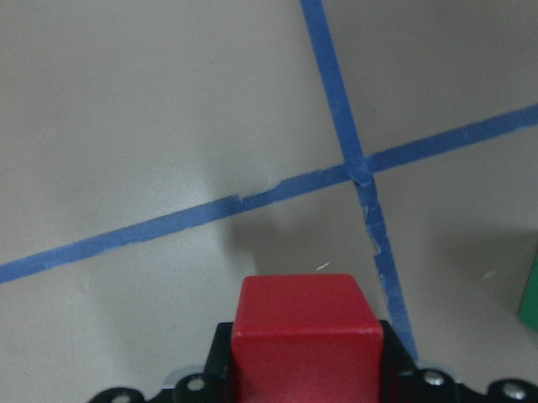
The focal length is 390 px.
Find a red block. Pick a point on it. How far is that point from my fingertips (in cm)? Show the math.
Where the fingertips would meet: at (301, 342), depth ≈ 16.0 cm
Red block: at (307, 333), depth ≈ 12.7 cm
Ahead = object depth - fingertip depth = 12.7 - 16.0 = -3.3 cm
Right of the fingertips ≈ -0.1 cm
Down from the fingertips ≈ -1.5 cm
Total distance = √(ahead² + right² + down²) = √((-3.3)² + (-0.1)² + (-1.5)²) = 3.6 cm
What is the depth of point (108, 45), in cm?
19.3
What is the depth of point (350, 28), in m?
0.190
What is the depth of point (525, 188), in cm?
20.0
